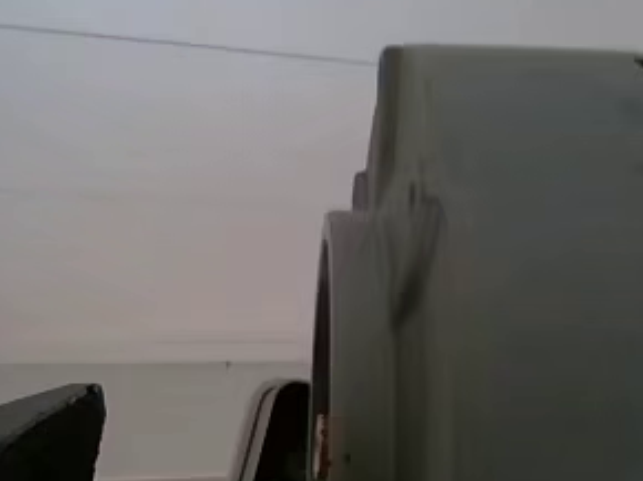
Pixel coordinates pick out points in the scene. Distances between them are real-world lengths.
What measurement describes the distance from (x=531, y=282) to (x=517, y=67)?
0.03 m

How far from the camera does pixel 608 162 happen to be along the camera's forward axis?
0.08m

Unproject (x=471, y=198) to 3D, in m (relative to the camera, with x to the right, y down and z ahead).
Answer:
(0.013, -0.004, 0.078)

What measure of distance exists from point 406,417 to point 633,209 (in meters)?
0.03

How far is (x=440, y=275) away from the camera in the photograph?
7.6 cm

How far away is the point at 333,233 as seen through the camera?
0.09m

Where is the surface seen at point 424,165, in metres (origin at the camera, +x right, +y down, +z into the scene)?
(0.010, -0.007, 0.082)

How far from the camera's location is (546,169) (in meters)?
0.08

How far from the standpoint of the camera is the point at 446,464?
0.227 ft

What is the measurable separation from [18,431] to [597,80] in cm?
6.6

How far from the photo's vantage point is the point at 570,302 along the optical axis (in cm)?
7.2

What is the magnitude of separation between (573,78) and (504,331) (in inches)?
1.30

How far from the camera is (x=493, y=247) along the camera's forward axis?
7.5 centimetres

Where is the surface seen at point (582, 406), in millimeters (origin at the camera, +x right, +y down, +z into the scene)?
(21, 13, 69)

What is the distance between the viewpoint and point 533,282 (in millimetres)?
73

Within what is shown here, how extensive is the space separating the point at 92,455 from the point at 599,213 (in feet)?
0.20

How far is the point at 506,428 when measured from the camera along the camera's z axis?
0.225ft
